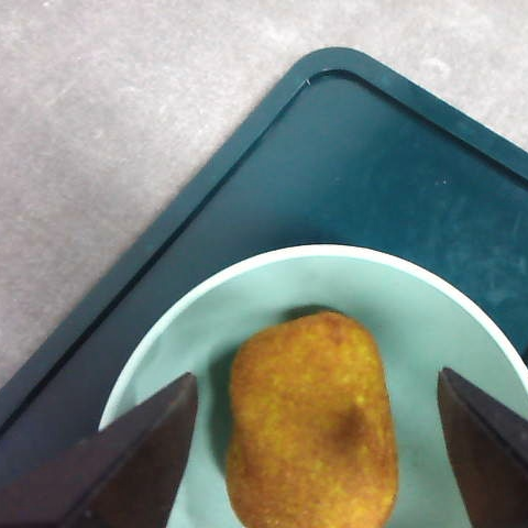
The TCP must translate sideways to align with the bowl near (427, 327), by 34 mm right.
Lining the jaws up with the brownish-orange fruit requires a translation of 3 mm left and 28 mm down.
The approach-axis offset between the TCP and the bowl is 39 mm.
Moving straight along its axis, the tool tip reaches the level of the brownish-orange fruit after 10 mm.
